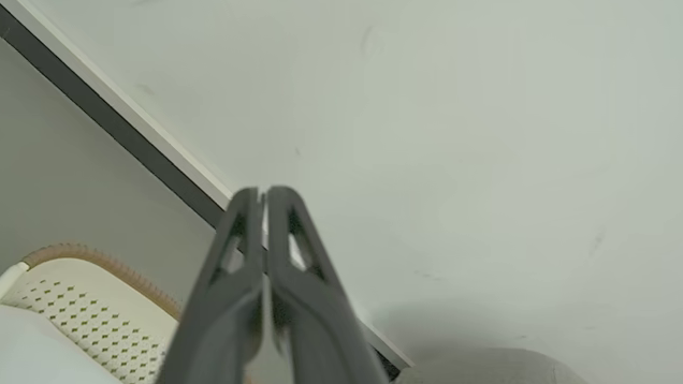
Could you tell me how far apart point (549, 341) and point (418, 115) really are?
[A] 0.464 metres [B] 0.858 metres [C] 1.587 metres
A
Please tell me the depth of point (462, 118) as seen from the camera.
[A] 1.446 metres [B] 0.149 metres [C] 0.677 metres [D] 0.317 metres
C
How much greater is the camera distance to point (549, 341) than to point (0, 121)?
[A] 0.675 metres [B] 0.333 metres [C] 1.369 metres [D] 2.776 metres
B
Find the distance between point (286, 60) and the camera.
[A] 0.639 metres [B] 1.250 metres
A
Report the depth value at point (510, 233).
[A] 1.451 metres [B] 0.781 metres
B
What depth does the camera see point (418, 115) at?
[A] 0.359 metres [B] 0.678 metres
B
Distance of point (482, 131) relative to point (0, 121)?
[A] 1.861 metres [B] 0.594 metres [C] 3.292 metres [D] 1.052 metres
B
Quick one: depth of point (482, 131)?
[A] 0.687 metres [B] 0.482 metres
A
